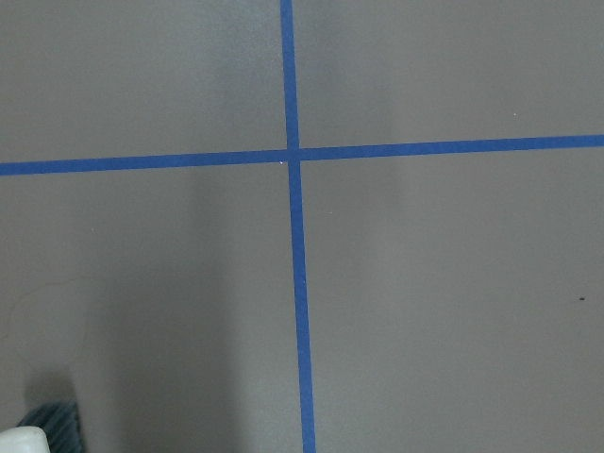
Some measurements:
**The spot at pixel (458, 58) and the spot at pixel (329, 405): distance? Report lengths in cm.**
30.0 cm

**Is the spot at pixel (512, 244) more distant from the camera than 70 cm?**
no

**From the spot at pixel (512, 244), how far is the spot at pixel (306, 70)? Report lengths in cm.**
22.0 cm

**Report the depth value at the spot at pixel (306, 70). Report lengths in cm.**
35.5 cm

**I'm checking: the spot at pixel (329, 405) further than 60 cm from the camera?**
no

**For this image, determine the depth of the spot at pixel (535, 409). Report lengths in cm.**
34.9 cm

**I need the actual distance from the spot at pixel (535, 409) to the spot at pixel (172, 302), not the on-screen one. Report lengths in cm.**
30.2 cm

